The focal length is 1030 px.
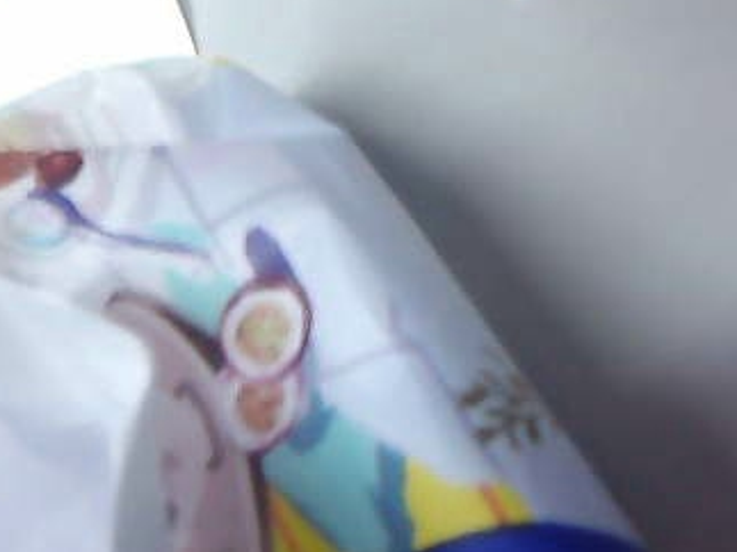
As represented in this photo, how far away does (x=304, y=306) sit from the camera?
0.420 feet

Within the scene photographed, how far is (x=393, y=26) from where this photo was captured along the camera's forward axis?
212 millimetres

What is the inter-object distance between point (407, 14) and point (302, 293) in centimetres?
10.1

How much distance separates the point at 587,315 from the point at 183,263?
6.6 centimetres

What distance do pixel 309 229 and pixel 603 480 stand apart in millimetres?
57

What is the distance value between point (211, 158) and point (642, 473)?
75mm

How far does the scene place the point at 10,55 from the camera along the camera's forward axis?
28.0 cm

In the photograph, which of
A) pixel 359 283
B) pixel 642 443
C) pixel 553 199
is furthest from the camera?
pixel 553 199

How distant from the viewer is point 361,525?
0.363ft

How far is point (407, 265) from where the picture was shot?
13.6cm

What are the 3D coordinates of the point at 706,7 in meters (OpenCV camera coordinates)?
(0.057, -0.045, 0.179)

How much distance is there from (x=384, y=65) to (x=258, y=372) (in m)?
0.102

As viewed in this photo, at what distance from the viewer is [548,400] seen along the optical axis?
0.535ft

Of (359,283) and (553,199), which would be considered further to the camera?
(553,199)

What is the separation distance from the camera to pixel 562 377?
163 mm

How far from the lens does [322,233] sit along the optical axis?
0.440 feet

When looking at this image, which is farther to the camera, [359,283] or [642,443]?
[642,443]

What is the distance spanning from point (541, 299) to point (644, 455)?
3.0 centimetres

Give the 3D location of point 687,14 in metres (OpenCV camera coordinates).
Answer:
(0.054, -0.045, 0.180)

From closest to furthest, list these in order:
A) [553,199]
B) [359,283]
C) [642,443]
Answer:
1. [359,283]
2. [642,443]
3. [553,199]

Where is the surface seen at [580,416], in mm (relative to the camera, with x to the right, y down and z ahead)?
(31, 21, 160)

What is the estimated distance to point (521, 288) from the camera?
0.568 ft
